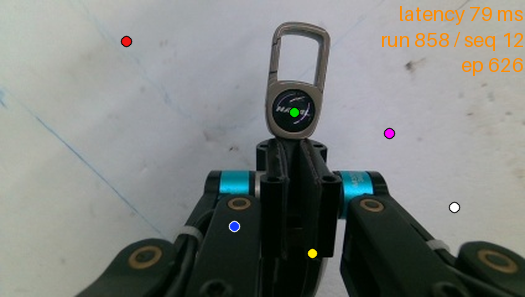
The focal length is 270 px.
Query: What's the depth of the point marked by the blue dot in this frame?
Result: About 66mm
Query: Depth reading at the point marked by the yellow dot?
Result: About 81mm
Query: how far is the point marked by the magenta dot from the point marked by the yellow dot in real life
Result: About 108mm
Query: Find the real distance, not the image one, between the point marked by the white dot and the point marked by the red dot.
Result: About 215mm
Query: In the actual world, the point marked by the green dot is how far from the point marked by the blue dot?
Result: About 45mm
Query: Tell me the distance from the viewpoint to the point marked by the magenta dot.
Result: About 160mm
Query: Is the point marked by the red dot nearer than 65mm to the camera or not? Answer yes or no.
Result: No
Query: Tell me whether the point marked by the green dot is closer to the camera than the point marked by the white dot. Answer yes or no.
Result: Yes
